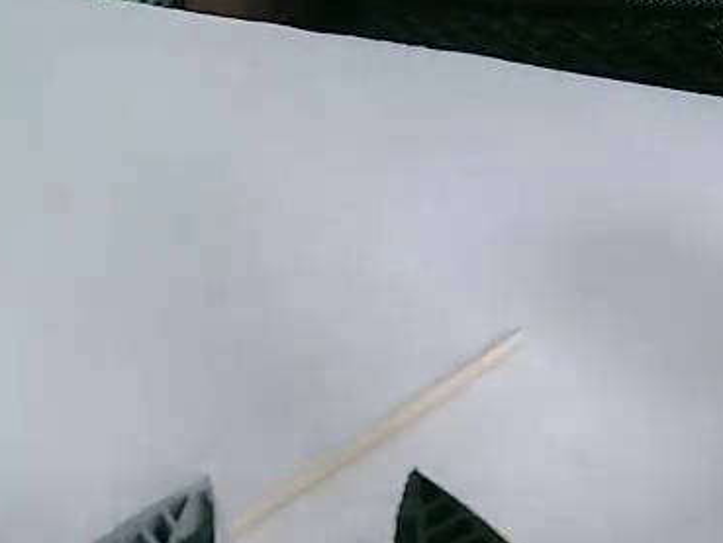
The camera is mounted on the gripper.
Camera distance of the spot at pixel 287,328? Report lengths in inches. 11.2
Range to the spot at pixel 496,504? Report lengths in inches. 9.7
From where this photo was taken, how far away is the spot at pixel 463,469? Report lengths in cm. 25.4
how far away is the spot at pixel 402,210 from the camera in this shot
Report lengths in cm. 33.1
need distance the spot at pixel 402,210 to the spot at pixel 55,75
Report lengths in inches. 6.4
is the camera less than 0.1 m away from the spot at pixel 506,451 No
